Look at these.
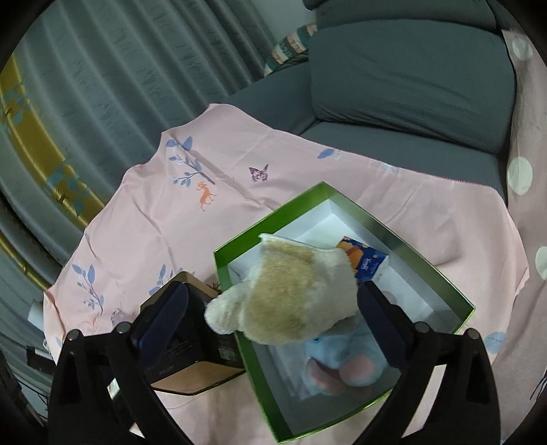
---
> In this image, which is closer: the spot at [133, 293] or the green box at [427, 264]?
The green box at [427, 264]
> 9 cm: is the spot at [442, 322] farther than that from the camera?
Yes
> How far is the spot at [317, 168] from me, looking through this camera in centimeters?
46.0 cm
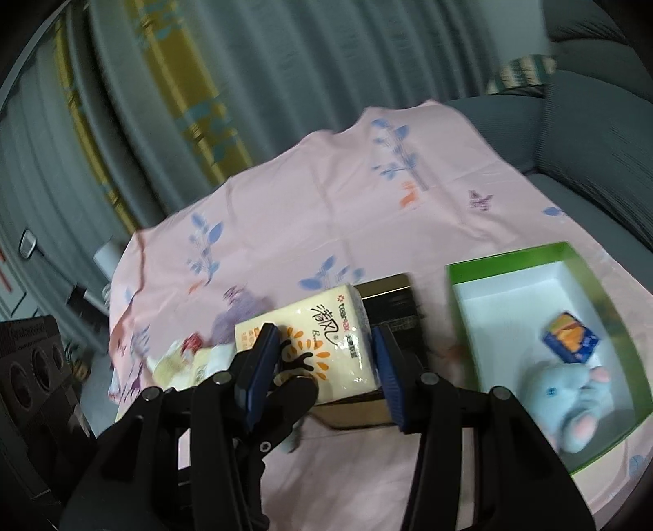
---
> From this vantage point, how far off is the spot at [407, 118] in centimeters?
55.3 cm
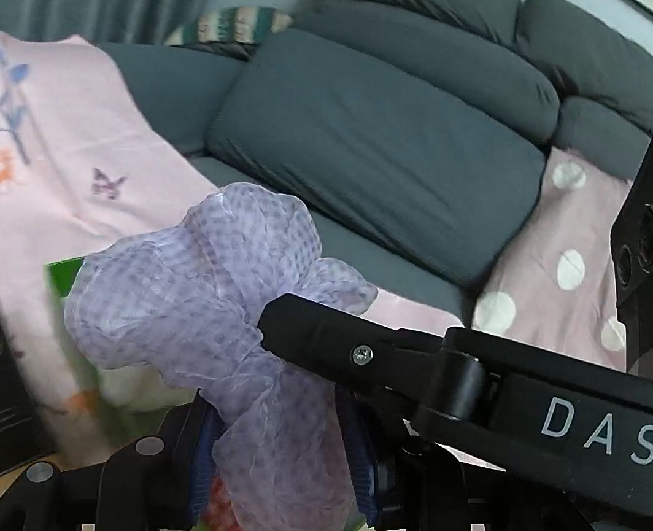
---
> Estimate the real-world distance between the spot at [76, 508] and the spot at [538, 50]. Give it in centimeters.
101.7 cm
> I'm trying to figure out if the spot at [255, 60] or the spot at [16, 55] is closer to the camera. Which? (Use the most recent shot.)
The spot at [16, 55]
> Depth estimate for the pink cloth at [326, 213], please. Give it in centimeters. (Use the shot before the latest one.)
59.8 cm
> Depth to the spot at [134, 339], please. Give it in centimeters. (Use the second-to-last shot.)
55.0 cm
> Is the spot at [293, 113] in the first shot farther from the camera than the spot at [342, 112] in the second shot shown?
No
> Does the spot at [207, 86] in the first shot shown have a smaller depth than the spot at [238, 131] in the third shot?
No
